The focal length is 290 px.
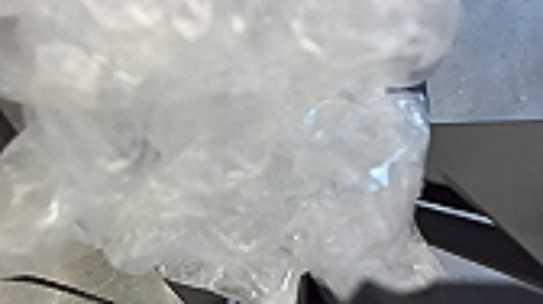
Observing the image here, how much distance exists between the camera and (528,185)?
0.204m

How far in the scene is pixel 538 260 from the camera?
0.192 metres

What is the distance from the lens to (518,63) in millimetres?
982

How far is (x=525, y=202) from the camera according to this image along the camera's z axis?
20.3cm

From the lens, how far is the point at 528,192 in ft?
0.667

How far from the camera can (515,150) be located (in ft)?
0.688

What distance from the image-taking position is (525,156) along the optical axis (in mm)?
206

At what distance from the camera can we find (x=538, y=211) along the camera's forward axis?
0.195 m
